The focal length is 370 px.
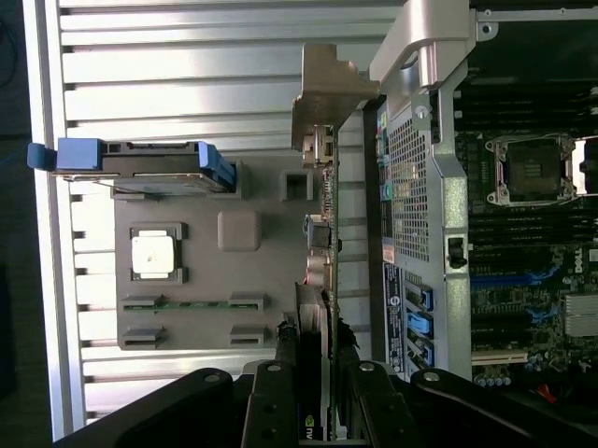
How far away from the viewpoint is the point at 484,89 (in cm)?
38.3

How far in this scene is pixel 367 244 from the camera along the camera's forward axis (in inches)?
15.32

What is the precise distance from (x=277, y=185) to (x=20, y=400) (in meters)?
1.441

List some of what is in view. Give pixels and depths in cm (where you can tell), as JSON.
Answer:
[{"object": "hard drive", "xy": [141, 168], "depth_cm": 24.3}, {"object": "tray", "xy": [272, 281], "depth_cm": 39.7}, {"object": "motherboard", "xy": [533, 187], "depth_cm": 38.7}, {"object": "gpu", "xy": [320, 234]}]

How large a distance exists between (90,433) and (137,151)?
20.2 centimetres

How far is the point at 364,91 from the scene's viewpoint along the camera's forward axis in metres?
0.114

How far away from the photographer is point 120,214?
1.277ft

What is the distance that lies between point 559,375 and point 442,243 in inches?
10.74

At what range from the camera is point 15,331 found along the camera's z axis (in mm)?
1271

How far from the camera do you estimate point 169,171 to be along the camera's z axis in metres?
0.243

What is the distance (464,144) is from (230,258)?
10.87 inches

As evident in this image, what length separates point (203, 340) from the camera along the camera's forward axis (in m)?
0.395

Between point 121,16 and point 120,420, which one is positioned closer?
point 120,420

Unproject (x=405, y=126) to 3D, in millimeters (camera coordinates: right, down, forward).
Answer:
(88, -84, 302)

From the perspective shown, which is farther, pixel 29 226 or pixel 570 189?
pixel 29 226

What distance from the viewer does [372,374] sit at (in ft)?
0.333

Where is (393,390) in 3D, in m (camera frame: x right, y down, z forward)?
(0.024, 0.041, 0.092)

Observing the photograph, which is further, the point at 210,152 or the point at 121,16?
the point at 121,16
